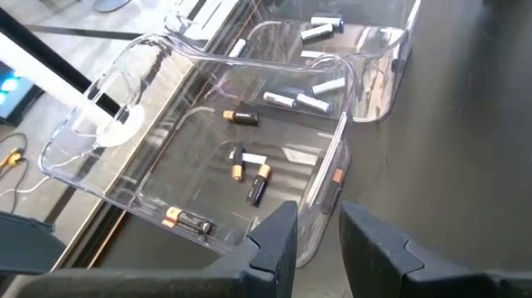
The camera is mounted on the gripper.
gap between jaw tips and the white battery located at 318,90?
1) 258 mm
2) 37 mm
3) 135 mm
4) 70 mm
1
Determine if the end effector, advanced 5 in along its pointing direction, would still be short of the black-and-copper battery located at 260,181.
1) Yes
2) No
1
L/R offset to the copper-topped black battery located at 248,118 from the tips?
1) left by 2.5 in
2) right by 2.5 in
1
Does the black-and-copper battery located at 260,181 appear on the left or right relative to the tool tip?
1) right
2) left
2
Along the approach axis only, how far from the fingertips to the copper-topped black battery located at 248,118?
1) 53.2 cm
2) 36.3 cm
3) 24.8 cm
3
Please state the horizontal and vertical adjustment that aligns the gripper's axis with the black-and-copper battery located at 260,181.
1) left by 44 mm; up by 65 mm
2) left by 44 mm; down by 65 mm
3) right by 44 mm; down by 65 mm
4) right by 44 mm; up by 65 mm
2
